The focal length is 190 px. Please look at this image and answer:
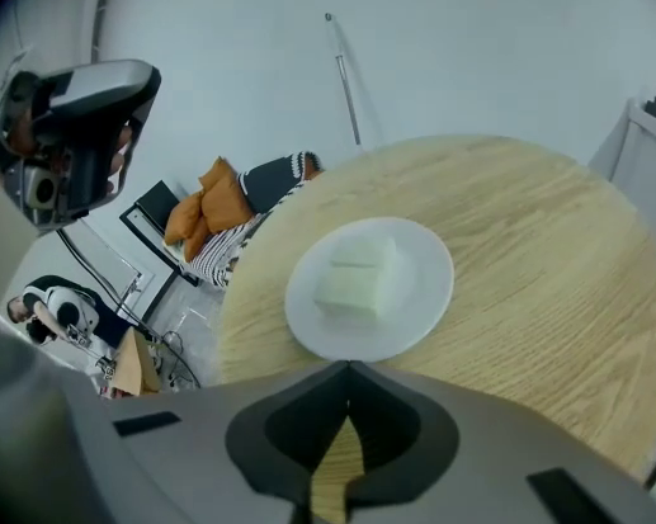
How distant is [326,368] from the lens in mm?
90

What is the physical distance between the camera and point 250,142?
1.043m

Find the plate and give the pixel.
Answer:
[428, 275]

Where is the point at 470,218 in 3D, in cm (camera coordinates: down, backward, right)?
(-4.7, -16.3, 14.4)

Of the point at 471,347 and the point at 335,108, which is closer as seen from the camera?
the point at 471,347

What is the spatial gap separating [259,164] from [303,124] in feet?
1.441

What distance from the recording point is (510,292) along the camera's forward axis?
10.4 cm

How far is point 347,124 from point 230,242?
3.149ft

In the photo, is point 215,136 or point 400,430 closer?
point 400,430

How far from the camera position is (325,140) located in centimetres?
84.3

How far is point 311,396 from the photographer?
71mm

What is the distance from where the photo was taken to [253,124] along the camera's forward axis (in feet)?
3.085

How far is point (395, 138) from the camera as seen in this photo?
2.219ft

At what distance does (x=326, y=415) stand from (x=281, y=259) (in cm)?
20.2

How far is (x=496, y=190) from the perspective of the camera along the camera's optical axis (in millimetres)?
168

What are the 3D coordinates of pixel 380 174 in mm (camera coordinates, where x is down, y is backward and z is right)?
(-148, -298, 84)

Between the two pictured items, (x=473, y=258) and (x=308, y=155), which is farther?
(x=308, y=155)

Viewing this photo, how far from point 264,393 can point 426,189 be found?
0.263 m
